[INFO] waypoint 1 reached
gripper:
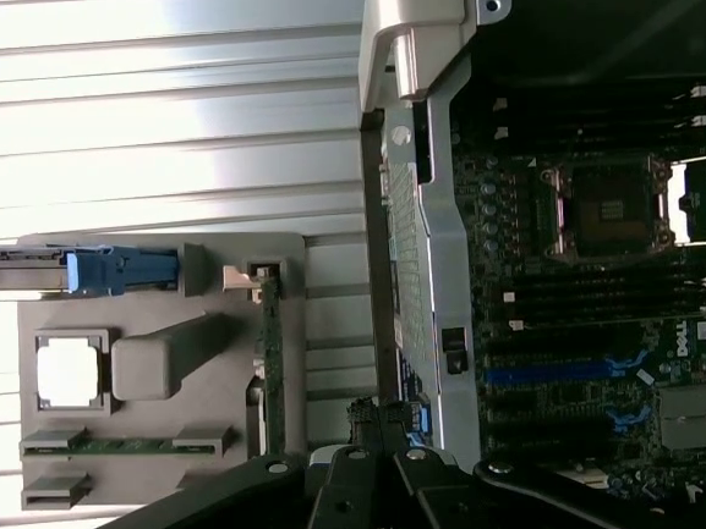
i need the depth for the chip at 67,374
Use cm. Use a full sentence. The estimated depth of the chip at 67,374 from the camera is 34.5 centimeters.
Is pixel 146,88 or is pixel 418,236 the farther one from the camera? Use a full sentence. In terms of distance to the camera, between pixel 146,88 and pixel 418,236 the larger belongs to pixel 146,88.
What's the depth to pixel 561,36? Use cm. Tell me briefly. Pixel 561,36 is at a depth of 26.9 centimeters.
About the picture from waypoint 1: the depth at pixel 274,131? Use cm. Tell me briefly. Pixel 274,131 is at a depth of 37.0 centimeters.
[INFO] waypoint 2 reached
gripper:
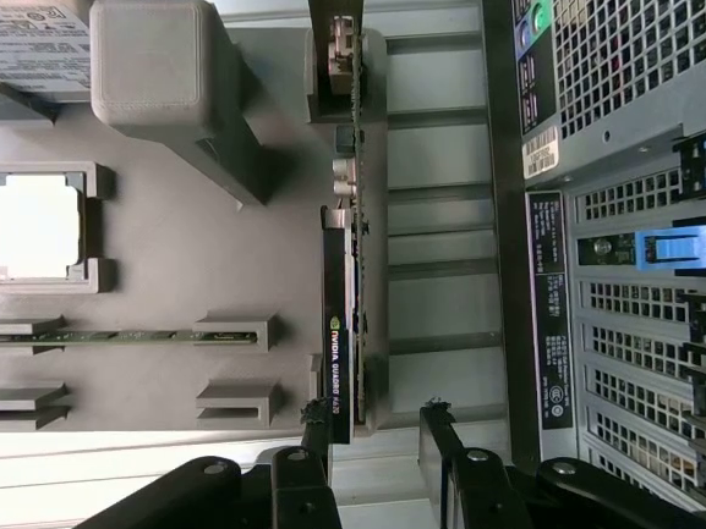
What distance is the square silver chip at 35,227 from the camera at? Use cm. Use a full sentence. The camera depth at the square silver chip at 35,227 is 23.0 centimeters.
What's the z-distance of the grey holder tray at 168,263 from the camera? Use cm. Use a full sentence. The grey holder tray at 168,263 appears at a camera distance of 24.8 centimeters.
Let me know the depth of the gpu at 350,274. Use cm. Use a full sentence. In camera coordinates, the gpu at 350,274 has a depth of 17.5 centimeters.
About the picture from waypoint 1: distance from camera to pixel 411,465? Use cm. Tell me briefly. The z-distance from the camera to pixel 411,465 is 10.6 centimeters.
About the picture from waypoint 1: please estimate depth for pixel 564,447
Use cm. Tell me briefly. The photo places pixel 564,447 at a depth of 35.3 centimeters.
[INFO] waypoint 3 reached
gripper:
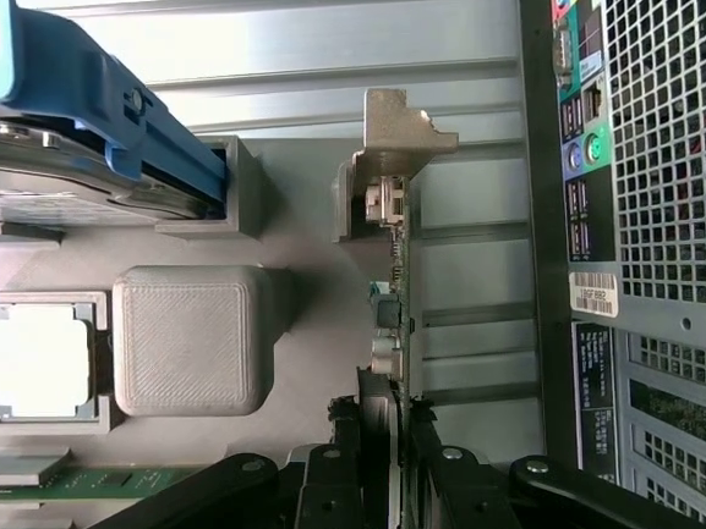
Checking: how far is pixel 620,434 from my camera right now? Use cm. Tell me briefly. From the lens, pixel 620,434 is about 21.8 centimeters away.
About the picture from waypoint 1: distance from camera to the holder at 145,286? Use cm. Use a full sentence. Looking through the camera, the holder at 145,286 is about 28.5 centimeters away.
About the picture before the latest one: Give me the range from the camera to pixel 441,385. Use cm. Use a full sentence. Judging by eye, pixel 441,385 is 25.7 centimeters from the camera.
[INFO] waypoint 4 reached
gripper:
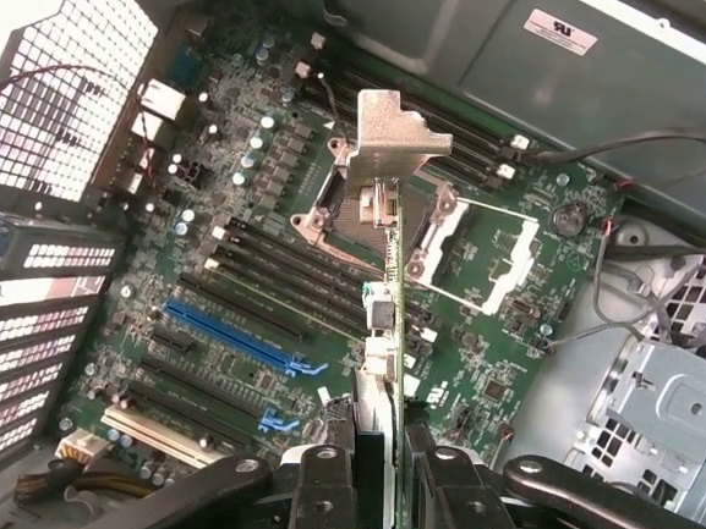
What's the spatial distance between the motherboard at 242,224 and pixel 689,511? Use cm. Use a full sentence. The distance of the motherboard at 242,224 from pixel 689,511 is about 29.9 centimeters.
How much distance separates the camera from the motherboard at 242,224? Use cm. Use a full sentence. The motherboard at 242,224 appears at a camera distance of 31.4 centimeters.
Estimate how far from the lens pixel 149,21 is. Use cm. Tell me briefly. The range from the camera to pixel 149,21 is 27.2 centimeters.
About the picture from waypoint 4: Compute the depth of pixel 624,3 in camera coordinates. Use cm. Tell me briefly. Pixel 624,3 lies at roughly 17.4 centimeters from the camera.
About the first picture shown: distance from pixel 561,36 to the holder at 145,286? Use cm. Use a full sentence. The straight-line distance between pixel 561,36 and the holder at 145,286 is 27.8 centimeters.
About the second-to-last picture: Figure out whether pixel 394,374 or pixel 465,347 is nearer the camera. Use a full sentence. Measured from the camera, the closer of pixel 465,347 and pixel 394,374 is pixel 394,374.
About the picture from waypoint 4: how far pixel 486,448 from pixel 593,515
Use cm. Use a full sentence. Pixel 593,515 lies at a distance from pixel 486,448 of about 25.4 centimeters.
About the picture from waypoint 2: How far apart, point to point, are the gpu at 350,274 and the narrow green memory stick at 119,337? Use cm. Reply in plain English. Straight-line distance, the gpu at 350,274 to the narrow green memory stick at 119,337: 12.8 centimeters.
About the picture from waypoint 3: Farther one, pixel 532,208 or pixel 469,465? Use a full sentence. When pixel 532,208 and pixel 469,465 are compared by camera distance, the farther is pixel 532,208.
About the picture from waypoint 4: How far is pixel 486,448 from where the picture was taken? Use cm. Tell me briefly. The camera is separated from pixel 486,448 by 32.3 centimeters.
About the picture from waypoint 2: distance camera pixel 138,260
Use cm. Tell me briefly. Looking through the camera, pixel 138,260 is about 24.7 centimeters away.
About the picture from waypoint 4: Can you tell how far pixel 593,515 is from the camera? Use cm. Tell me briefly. The distance between the lens and pixel 593,515 is 8.7 centimeters.
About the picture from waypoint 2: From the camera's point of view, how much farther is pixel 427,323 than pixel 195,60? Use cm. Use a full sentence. Subtracting the depth of pixel 195,60 from that of pixel 427,323 gives 14.7 centimeters.
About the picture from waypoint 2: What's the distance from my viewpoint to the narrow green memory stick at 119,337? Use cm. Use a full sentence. The depth of the narrow green memory stick at 119,337 is 22.8 centimeters.
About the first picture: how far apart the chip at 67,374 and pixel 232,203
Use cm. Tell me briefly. From the chip at 67,374 to pixel 232,203 it is 17.4 centimeters.
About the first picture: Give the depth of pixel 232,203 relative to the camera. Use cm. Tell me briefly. The camera sees pixel 232,203 at a depth of 37.0 centimeters.
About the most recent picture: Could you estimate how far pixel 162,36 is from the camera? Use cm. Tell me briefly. Pixel 162,36 has a depth from the camera of 28.9 centimeters.
